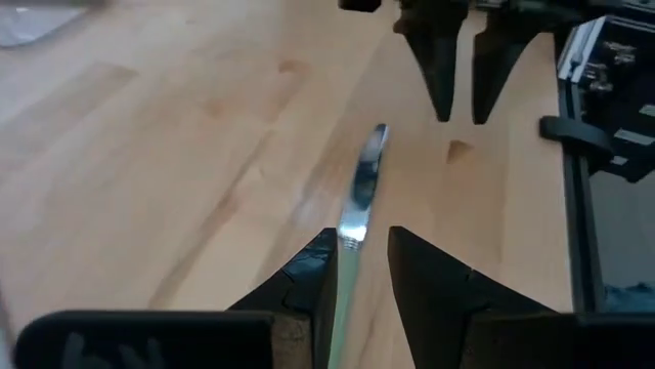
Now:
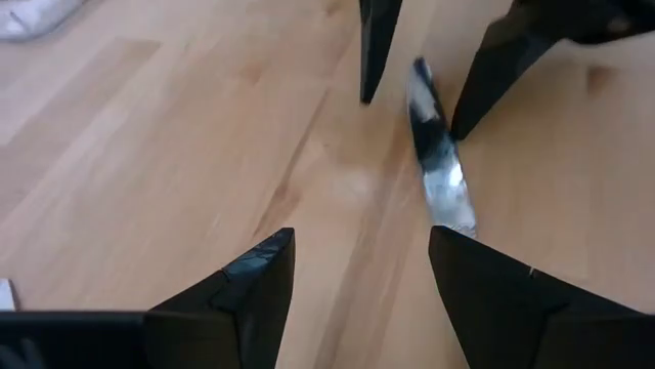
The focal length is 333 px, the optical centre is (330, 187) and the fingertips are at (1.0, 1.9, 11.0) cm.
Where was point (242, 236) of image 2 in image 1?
[187, 233]
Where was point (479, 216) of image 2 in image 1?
[364, 234]
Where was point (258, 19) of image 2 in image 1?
[223, 65]
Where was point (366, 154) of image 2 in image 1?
[292, 182]
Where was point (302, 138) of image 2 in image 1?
[244, 164]
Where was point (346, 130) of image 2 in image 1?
[280, 163]
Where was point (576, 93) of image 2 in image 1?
[441, 158]
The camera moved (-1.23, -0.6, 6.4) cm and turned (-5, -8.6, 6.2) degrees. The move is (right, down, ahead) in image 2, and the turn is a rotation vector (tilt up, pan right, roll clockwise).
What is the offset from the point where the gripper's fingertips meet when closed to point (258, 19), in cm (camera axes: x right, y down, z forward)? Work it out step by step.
In image 1: (223, 65)
Lens distortion: small
Corrected for the turn = (223, 65) rotated by (5, 8.6, -6.2) degrees = (259, 46)
Parallax in y = 46 − 19 = 27 px
Pixels from centre = 46 − 187 = -141 px
Depth = (focal length × move down − pixels from centre × move ahead) ÷ parallax = (333 × (-0.6) − (-141) × 6.4) ÷ 27 = (-199.8 − (-902.4)) ÷ 27 = 702.6 ÷ 27 = 26.0 cm
Right of the camera = (x − centre x) × depth ÷ focal length = (258 − 330) × 26.0 ÷ 333 = -5.6 cm
Down from the camera = (y − centre y) × depth ÷ focal length = (19 − 187) × 26.0 ÷ 333 = -13.1 cm
From the fingertips = (right, down, depth) − fingertips = (-5.6, -13.1, 26.0) − (1.0, 1.9, 11.0) = (-6.6, -15.0, 15.0) cm
Between the fingers? no
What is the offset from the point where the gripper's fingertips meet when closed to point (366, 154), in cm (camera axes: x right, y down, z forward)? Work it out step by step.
In image 1: (292, 182)
Lens distortion: small
Corrected for the turn = (292, 182) rotated by (5, 8.6, -6.2) degrees = (340, 154)
Parallax in x = 340 − 366 = -26 px
Pixels from centre = 340 − 330 = 10 px
Depth = (focal length × move right − pixels from centre × move ahead) ÷ parallax = (333 × (-1.23) − 10 × 6.4) ÷ (-26) = (-409.59 − 64) ÷ (-26) = -473.59 ÷ (-26) = 18.2 cm
Right of the camera = (x − centre x) × depth ÷ focal length = (366 − 330) × 18.2 ÷ 333 = 2.0 cm
Down from the camera = (y − centre y) × depth ÷ focal length = (154 − 187) × 18.2 ÷ 333 = -1.8 cm
From the fingertips = (right, down, depth) − fingertips = (2.0, -1.8, 18.2) − (1.0, 1.9, 11.0) = (1.0, -3.7, 7.2) cm
Between the fingers? no
